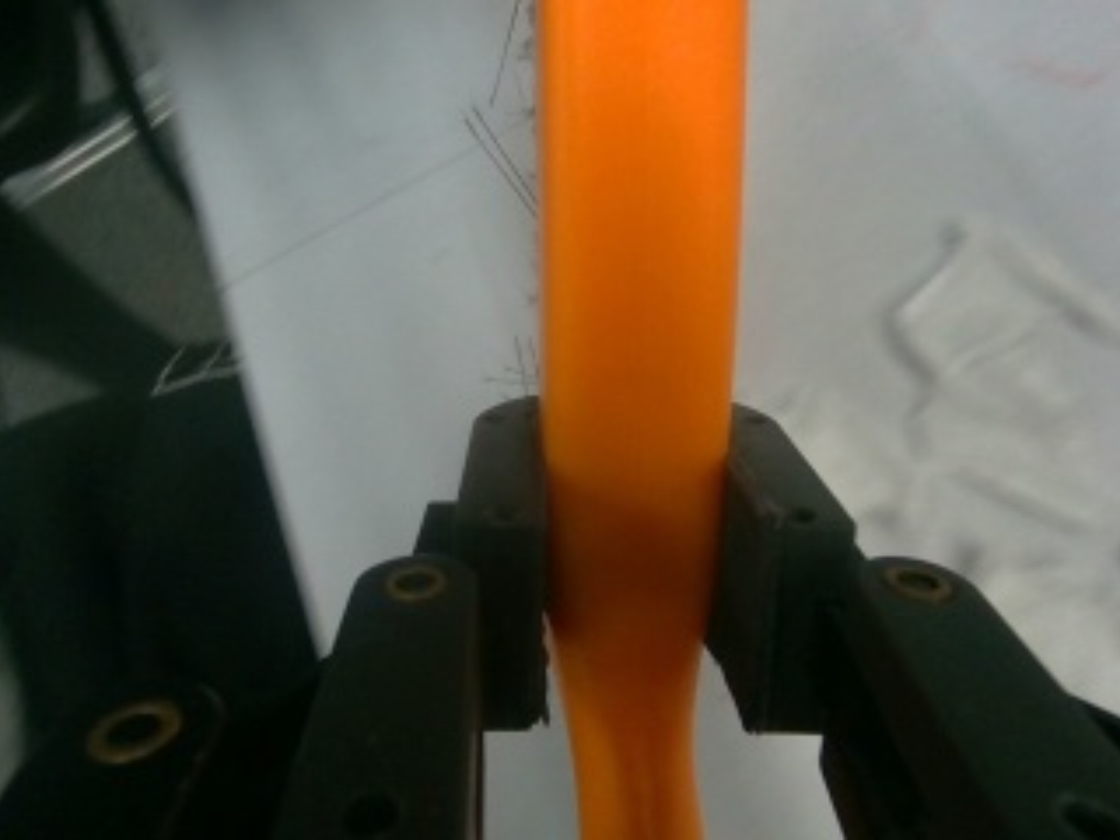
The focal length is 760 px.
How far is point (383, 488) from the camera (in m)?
0.200
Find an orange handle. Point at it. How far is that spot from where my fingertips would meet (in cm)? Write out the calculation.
Where the fingertips would meet: pixel (611, 477), depth ~ 11.2 cm
Orange handle: pixel (642, 57), depth ~ 7.7 cm
Forward = object depth - fingertip depth = 7.7 - 11.2 = -3.5 cm
Right of the fingertips ~ 0.0 cm
Down from the fingertips ~ -4.5 cm
Straight-line distance = sqrt(forward**2 + right**2 + down**2) = sqrt((-3.5)**2 + 0.0**2 + (-4.5)**2) = 5.7 cm
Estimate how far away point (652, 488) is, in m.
0.087
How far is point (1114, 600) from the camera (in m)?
0.148
